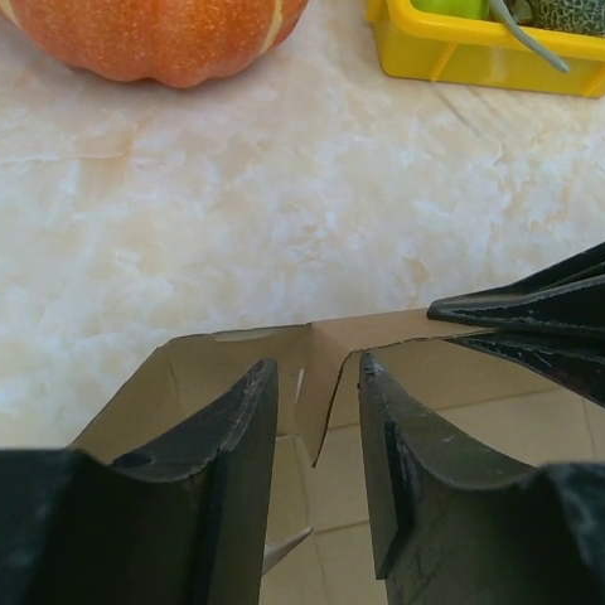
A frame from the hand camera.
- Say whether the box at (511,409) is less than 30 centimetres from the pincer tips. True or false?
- True.
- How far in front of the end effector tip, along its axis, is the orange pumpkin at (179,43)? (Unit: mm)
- That'd be 199 millimetres.
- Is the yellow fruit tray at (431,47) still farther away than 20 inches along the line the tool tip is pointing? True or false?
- False.
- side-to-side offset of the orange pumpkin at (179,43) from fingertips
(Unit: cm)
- That's 7.6 centimetres left.
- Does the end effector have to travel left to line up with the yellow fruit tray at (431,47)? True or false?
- False.
